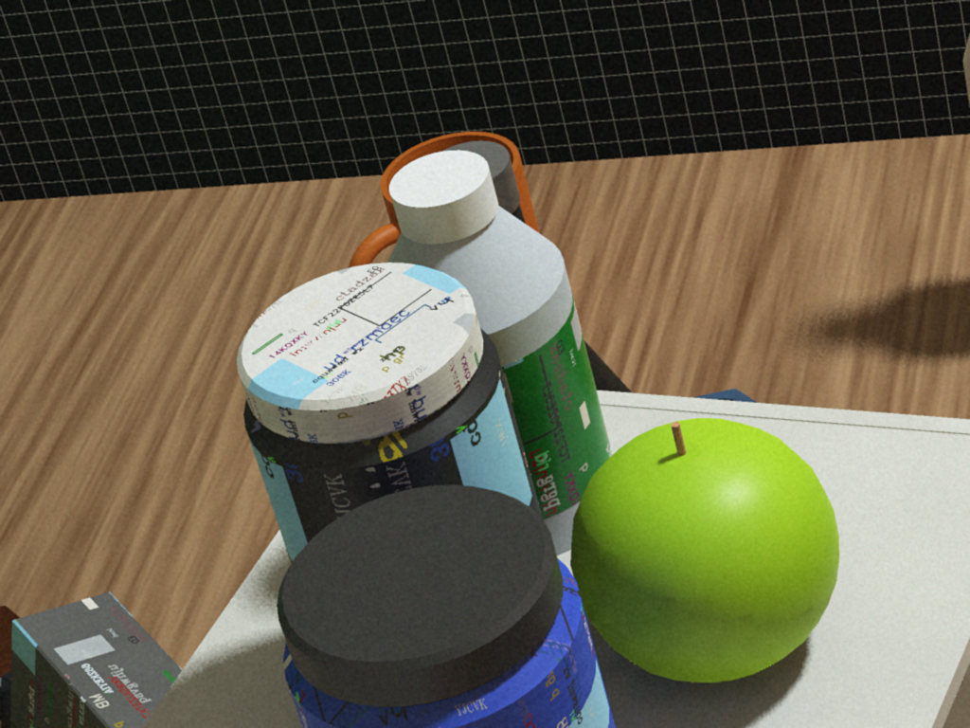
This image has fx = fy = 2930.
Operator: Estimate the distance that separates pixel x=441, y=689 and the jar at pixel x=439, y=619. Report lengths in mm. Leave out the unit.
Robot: 18
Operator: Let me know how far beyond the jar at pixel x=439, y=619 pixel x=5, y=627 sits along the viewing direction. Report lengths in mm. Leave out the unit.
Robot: 431
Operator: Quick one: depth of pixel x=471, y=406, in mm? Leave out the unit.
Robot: 802
